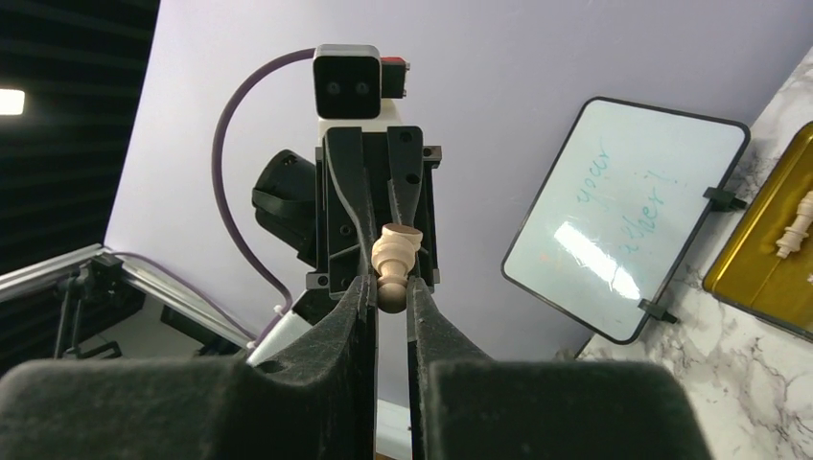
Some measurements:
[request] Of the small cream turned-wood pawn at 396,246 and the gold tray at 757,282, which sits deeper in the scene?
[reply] The gold tray.
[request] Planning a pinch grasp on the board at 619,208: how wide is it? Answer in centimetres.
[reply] 20.3 cm.
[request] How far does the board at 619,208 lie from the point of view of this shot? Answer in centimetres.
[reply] 54.6 cm.
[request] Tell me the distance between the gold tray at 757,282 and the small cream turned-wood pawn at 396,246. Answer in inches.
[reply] 15.7 in.
